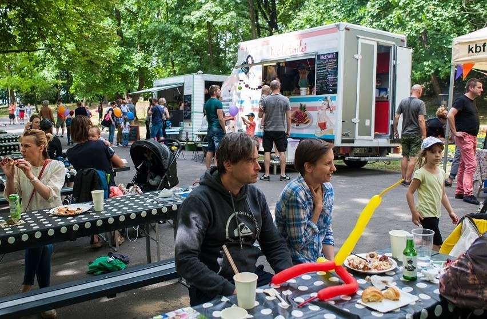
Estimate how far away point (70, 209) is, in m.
3.561
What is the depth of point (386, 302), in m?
1.881
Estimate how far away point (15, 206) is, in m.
3.232
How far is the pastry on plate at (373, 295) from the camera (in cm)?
190.6
